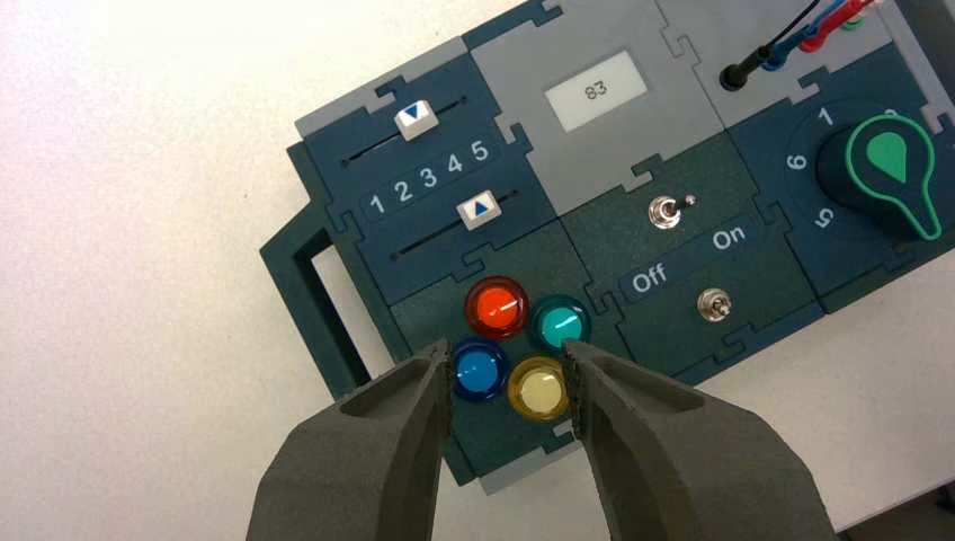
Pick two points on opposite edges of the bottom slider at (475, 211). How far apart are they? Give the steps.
True size ≈ 2.0 cm
Edges: (461, 219), (496, 201)
Apparent size = √((496 - 461)² + (219 - 201)²) = 39 px
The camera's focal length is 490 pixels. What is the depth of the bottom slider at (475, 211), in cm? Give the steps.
Depth = focal length · true size / apparent size = 490 · 2.0 / 39 = 25.1 cm
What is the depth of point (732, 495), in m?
0.07
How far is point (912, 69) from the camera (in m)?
0.25
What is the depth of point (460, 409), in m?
0.25
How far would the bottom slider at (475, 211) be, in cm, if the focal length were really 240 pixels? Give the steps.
Depth = focal length · true size / apparent size = 240 · 2.0 / 39 = 12.3 cm
